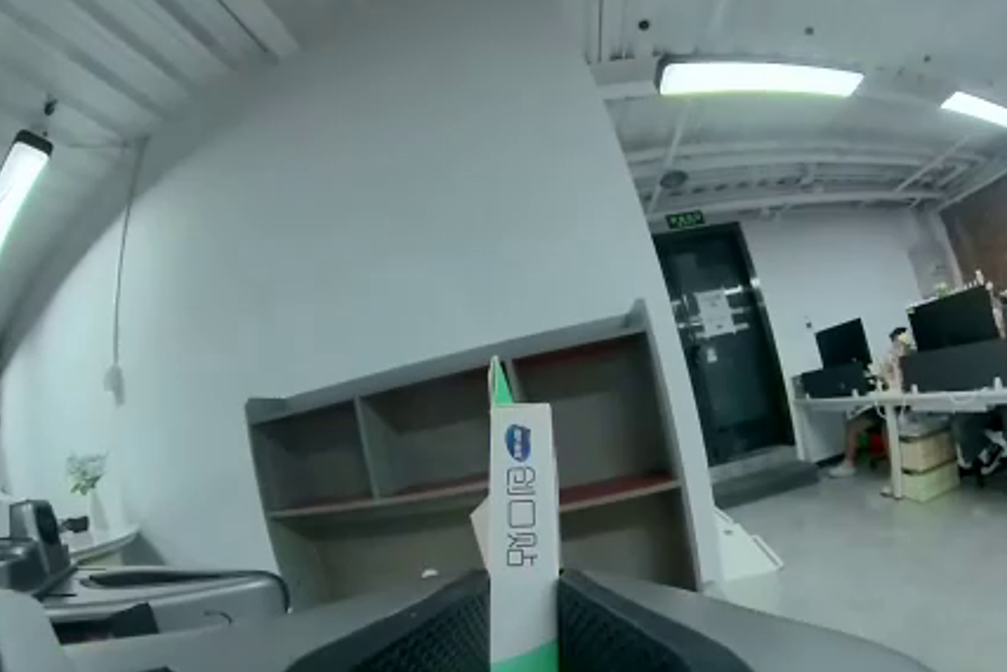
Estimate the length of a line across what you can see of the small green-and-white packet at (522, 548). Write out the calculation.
Actual size: about 2.2 cm
Endpoints: (486, 550), (557, 548)
Apparent size = sqrt((557 - 486)^2 + (550 - 548)^2) = 71 px
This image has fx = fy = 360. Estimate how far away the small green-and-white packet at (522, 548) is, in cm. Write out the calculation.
Depth = focal length * actual size / apparent size = 360 * 2.2 / 71 = 11.2 cm
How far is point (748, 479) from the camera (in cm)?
283.5
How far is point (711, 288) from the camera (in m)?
3.079
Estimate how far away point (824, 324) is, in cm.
283.9
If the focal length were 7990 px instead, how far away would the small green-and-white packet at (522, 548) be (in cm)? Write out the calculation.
Depth = focal length * actual size / apparent size = 7990 * 2.2 / 71 = 247.6 cm
